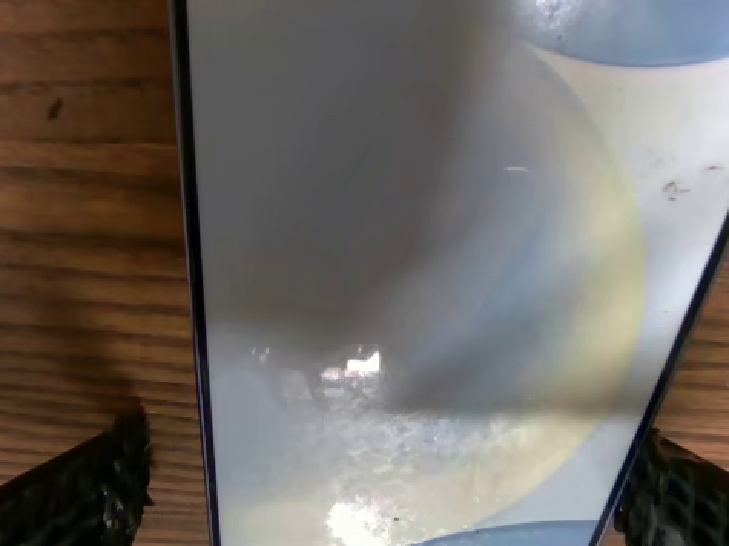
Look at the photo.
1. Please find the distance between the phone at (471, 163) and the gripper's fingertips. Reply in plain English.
The gap between the jaw tips and the phone at (471, 163) is about 5.7 cm.
